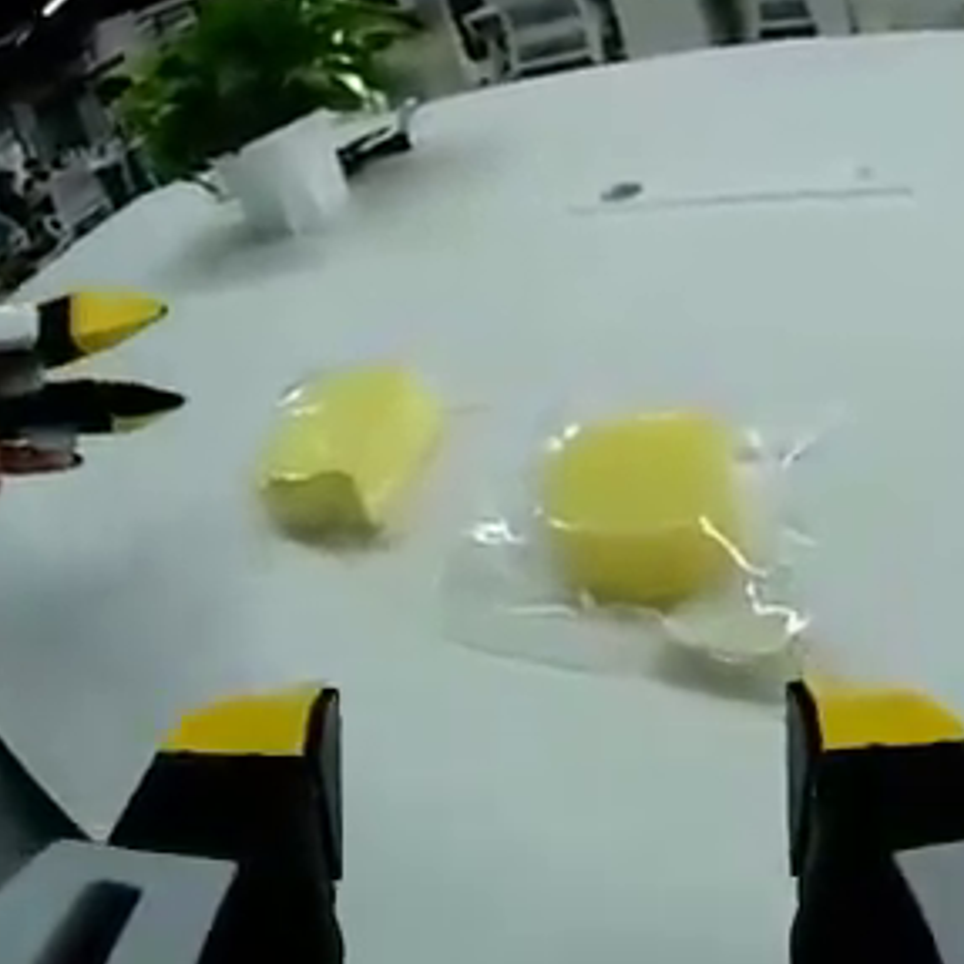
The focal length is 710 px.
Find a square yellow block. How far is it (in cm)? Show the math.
Location: (643, 485)
Edges: (634, 418), (651, 606)
Size in pixels = sqrt((651 - 634)^2 + (606 - 418)^2) = 189 px
Physical size ≈ 7.6 cm
Depth = focal length * physical size / size in pixels = 710 * 7.6 / 189 = 28.6 cm
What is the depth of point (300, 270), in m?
0.711
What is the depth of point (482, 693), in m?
0.254
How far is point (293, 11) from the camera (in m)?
0.708
